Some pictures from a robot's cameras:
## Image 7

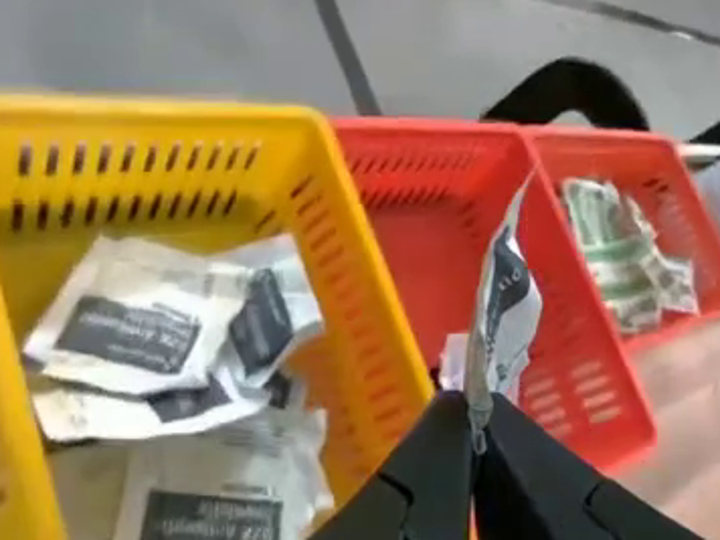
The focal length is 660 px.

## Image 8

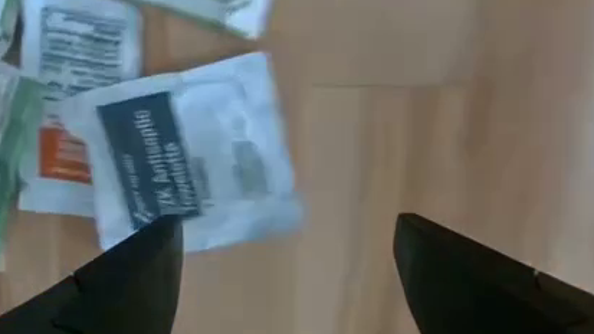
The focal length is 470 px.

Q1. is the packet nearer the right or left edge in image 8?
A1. left

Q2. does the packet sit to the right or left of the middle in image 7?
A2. left

